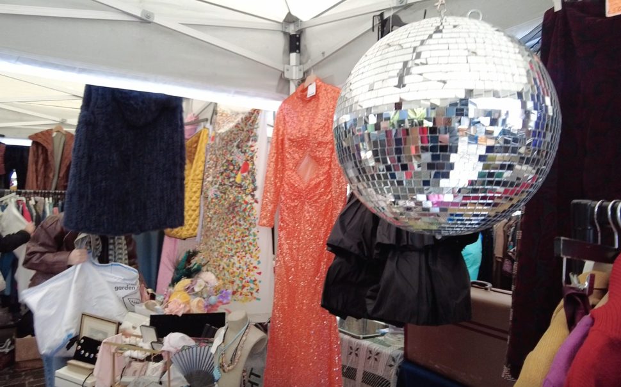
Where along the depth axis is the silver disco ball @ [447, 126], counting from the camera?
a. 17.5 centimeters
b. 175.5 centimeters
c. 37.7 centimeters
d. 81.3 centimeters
d
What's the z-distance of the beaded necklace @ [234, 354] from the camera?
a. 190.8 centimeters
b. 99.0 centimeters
a
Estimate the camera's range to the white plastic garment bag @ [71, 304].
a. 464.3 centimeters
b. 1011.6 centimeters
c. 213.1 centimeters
c
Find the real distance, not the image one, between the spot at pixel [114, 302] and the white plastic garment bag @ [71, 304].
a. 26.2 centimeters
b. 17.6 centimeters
b
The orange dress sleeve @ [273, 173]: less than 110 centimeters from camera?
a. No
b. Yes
a
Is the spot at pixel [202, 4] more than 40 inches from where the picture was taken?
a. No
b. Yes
b
